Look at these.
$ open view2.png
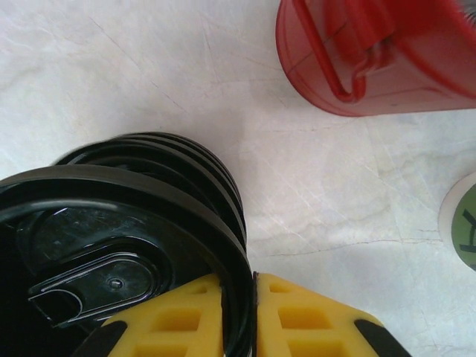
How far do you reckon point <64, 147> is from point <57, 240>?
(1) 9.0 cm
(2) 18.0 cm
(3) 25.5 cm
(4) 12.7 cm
1
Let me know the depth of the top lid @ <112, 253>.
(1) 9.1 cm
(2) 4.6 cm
1
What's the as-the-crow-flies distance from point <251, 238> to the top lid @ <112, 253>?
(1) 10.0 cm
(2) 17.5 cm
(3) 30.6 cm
1
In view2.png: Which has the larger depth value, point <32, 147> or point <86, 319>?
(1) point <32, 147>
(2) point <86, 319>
1
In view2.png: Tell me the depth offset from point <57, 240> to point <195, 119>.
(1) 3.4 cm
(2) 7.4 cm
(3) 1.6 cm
2
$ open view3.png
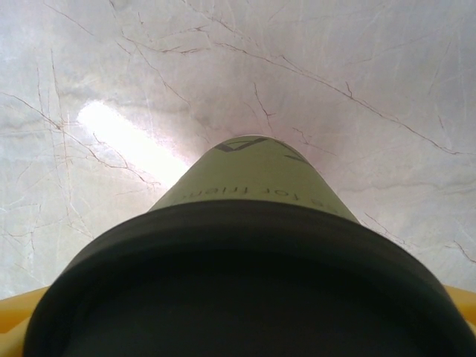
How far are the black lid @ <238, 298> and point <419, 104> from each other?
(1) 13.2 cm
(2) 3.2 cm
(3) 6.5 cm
1
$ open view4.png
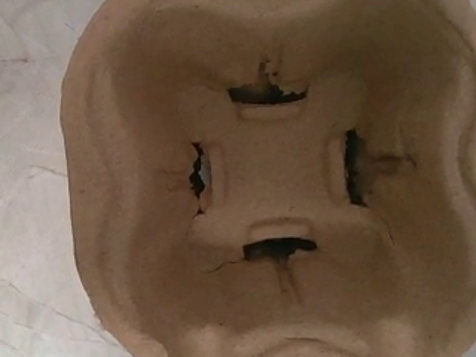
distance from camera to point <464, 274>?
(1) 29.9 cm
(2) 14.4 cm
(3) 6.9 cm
2
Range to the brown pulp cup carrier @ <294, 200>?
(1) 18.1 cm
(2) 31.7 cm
1
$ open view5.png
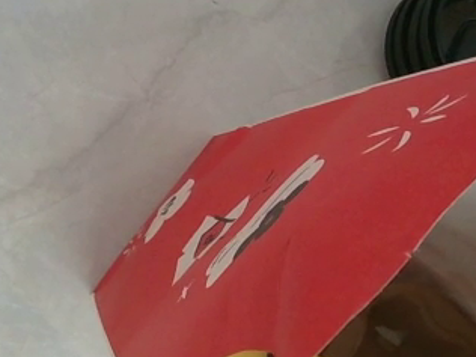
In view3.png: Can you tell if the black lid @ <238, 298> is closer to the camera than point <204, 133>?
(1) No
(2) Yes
2
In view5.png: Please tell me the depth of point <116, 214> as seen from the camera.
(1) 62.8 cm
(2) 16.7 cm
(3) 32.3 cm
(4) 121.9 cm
3
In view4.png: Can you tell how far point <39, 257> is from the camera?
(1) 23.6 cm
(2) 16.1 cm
1
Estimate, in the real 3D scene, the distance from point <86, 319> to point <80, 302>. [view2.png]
0.7 cm
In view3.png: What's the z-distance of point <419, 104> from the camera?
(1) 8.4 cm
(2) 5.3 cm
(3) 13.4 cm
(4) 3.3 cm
3
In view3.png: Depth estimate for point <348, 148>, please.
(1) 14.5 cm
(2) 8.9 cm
1
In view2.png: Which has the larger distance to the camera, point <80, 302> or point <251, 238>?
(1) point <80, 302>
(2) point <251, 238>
2
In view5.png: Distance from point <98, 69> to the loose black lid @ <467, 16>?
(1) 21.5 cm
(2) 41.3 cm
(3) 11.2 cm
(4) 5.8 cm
1
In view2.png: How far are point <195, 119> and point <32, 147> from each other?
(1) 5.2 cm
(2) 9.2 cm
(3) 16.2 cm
2
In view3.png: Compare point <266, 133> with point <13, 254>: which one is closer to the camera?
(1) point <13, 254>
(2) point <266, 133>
2
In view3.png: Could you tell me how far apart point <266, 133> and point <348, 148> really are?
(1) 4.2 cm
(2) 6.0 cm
1
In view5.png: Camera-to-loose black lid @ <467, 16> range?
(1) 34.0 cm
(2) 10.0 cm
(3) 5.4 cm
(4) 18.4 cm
1
